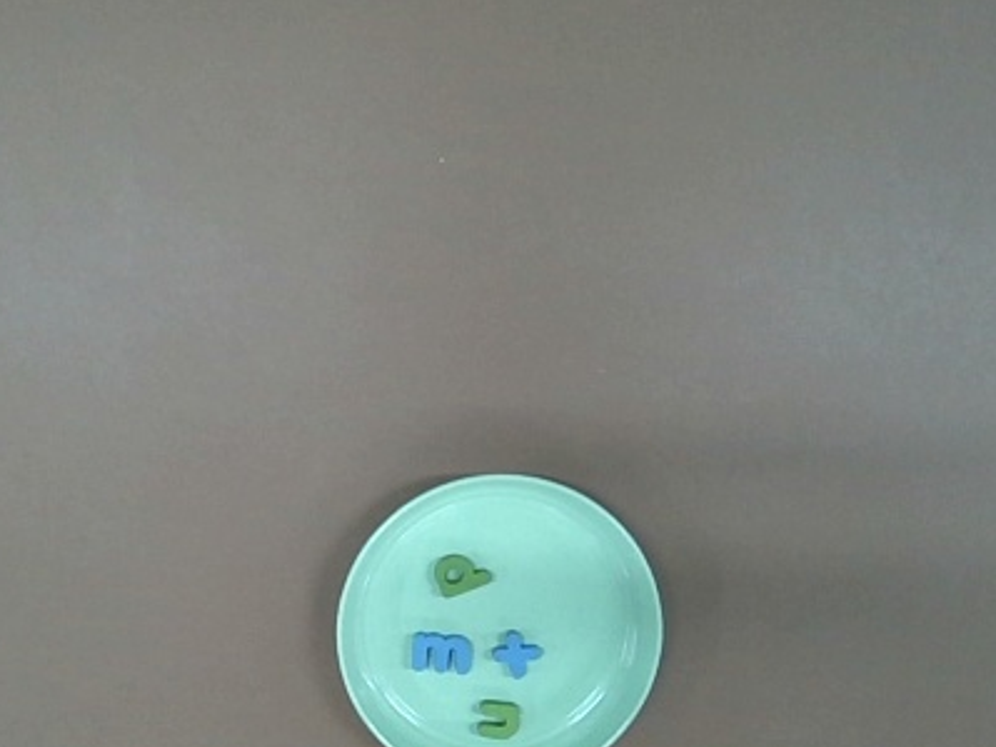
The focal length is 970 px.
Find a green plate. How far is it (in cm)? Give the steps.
Location: (502, 603)
Edge pixels: (338, 632), (660, 632)
Apparent span = 660 - 338 = 322 px
True span: about 19.9 cm
Depth = focal length * true span / apparent span = 970 * 19.9 / 322 = 59.9 cm
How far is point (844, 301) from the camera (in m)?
0.596
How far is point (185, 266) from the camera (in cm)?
59.1
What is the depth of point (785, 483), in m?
0.611
